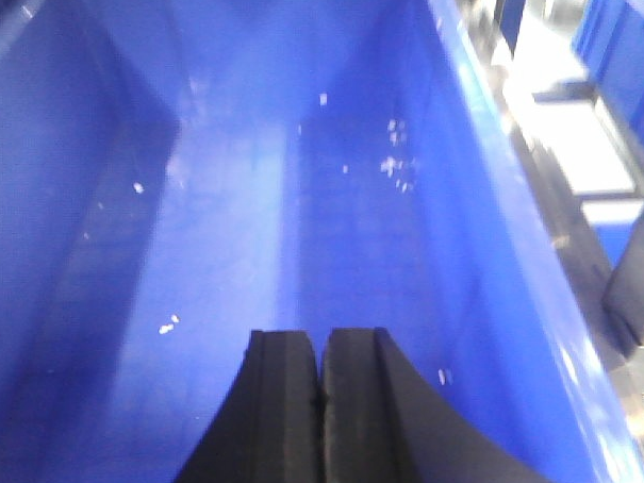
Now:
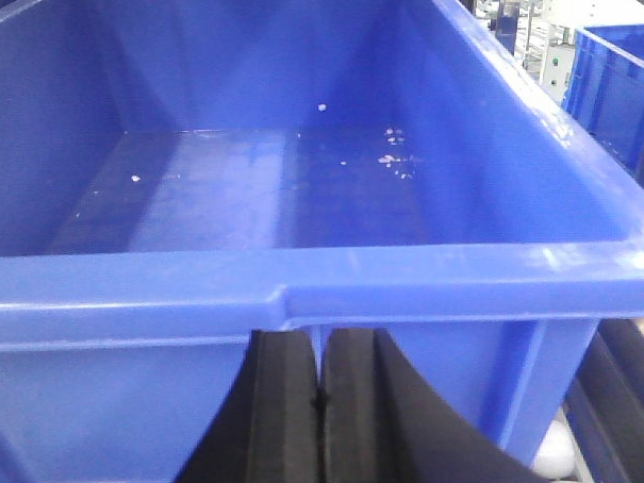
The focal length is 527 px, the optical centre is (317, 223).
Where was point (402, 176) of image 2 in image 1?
[404, 186]
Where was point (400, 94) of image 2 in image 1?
[405, 94]
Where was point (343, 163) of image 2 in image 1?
[345, 169]
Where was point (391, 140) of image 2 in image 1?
[393, 139]
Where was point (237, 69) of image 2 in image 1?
[236, 64]
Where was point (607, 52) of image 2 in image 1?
[623, 1]
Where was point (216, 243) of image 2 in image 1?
[223, 273]
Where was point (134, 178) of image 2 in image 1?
[137, 187]
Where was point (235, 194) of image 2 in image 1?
[239, 209]
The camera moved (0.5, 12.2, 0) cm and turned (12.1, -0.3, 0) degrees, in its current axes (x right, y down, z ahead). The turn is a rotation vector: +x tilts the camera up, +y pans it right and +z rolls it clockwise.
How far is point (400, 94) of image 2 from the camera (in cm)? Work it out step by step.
Match in image 1: (405, 94)
Lens distortion: small
With the camera's turn undone = (405, 94) rotated by (-12.1, 0.3, 0) degrees = (405, 208)
Parallax in y = 208 - 94 = 114 px
Pixels from centre = 208 - 223 = -15 px
Depth = (focal length * move down - pixels from centre * move ahead) / parallax = (527 * 12.2 - (-15) * 0) / 114 = (6429.4 - 0) / 114 = 6429.4 / 114 = 56.4 cm
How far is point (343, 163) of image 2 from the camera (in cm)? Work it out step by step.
Match in image 1: (345, 169)
Lens distortion: small
With the camera's turn undone = (345, 169) rotated by (-12.1, 0.3, 0) degrees = (348, 281)
Parallax in y = 281 - 163 = 118 px
Pixels from centre = 281 - 223 = 58 px
Depth = (focal length * move down - pixels from centre * move ahead) / parallax = (527 * 12.2 - 58 * 0) / 118 = (6429.4 - 0) / 118 = 6429.4 / 118 = 54.5 cm
